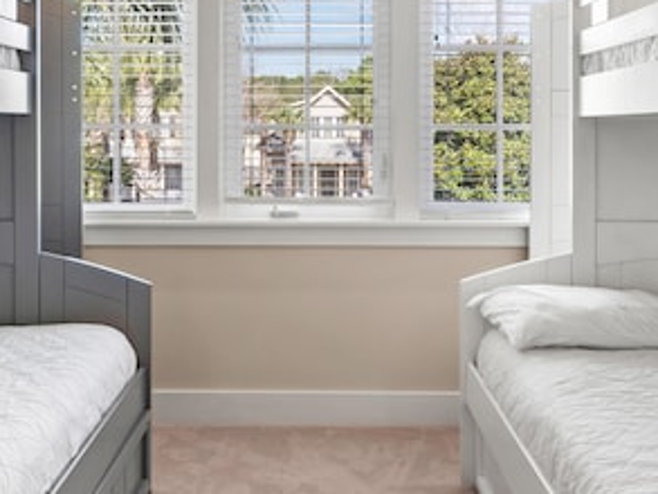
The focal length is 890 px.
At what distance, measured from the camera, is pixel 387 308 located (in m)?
3.44

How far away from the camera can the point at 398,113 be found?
11.1 feet

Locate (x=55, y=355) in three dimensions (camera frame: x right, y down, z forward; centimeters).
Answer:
(-69, 27, 226)

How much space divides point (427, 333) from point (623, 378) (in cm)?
137

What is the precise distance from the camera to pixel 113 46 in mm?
3380

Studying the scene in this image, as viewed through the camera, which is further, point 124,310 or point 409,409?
point 409,409

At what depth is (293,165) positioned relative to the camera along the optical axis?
346cm

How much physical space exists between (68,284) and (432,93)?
61.7 inches

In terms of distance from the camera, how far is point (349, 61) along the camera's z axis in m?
3.41

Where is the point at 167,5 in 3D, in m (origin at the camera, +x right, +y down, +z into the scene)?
(-0.63, -0.94, 3.37)

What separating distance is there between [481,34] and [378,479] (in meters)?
1.68

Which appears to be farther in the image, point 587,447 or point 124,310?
point 124,310

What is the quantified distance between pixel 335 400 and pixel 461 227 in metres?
0.81

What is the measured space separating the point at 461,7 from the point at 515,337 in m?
1.52

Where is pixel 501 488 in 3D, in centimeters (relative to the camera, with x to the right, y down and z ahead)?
(46, 64, 247)

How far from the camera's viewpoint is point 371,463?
10.1 feet

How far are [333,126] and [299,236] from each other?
450mm

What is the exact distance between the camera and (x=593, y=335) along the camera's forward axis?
2.38m

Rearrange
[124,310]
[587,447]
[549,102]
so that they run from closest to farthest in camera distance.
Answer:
[587,447] → [124,310] → [549,102]

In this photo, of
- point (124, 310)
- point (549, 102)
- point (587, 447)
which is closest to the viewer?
point (587, 447)

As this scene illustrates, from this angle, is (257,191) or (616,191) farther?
(257,191)

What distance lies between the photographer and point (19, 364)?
7.08 feet

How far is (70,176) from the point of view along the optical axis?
2.89m
